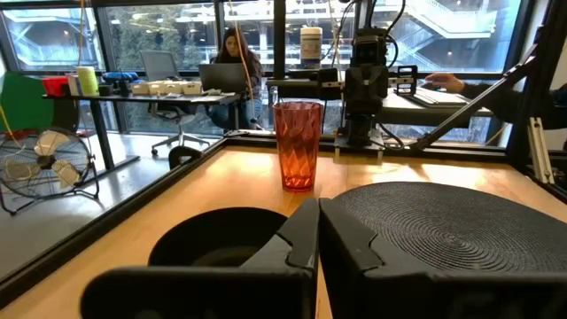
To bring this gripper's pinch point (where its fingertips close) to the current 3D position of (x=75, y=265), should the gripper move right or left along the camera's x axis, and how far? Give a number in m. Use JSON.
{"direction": "left", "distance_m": 0.262}

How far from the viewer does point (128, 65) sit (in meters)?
3.37

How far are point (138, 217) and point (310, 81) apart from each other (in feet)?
2.53

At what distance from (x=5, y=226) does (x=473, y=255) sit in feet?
8.13

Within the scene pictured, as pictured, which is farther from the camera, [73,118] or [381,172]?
[73,118]

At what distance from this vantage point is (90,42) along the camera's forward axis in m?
3.33

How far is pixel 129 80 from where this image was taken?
2231mm

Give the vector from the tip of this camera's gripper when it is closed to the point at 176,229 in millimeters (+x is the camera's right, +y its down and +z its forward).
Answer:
(-134, 58, 215)

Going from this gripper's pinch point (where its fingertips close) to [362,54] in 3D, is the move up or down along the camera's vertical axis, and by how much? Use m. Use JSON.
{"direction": "up", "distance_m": 0.251}

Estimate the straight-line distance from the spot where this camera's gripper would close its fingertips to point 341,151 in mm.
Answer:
652

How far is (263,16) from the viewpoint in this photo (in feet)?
9.87

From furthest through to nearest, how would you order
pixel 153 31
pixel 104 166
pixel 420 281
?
pixel 153 31 > pixel 104 166 > pixel 420 281

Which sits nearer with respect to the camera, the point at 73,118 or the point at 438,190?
the point at 438,190

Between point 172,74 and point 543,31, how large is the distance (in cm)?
314.1

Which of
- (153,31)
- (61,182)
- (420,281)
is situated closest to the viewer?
(420,281)

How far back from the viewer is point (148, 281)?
34 millimetres

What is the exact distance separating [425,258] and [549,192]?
0.41 metres

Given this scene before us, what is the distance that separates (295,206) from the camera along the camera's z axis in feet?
1.60

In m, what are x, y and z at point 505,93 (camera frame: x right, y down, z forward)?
(0.546, -0.172, 0.707)

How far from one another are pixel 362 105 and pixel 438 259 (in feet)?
1.25

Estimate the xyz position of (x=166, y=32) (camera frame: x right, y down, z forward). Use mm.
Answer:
(-1343, -1466, 3207)

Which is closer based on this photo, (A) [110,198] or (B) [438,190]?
(B) [438,190]

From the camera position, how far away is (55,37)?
10.981 feet

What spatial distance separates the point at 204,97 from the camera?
6.577 ft

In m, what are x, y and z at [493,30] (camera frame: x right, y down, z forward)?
(2.051, -1.302, 2.800)

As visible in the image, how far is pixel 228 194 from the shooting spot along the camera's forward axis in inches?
20.64

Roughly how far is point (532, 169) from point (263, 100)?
216.2 centimetres
